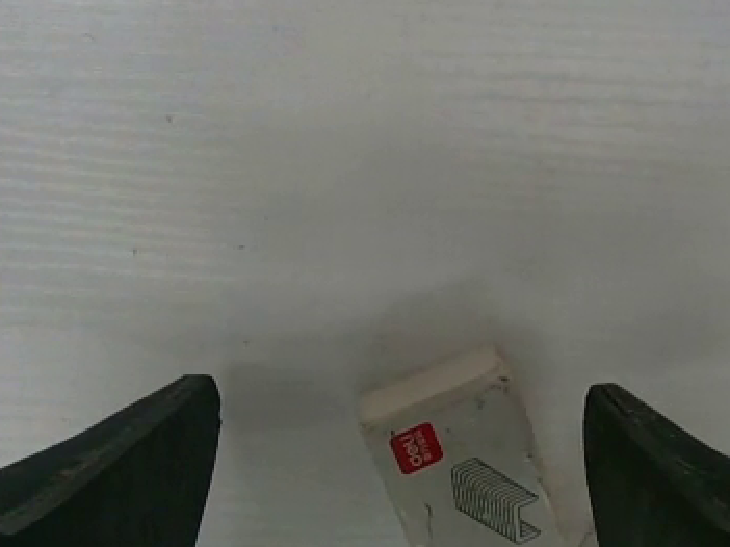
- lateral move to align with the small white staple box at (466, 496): right by 13 millimeters
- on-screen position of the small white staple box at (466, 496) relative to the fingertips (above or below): below
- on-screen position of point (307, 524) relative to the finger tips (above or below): below
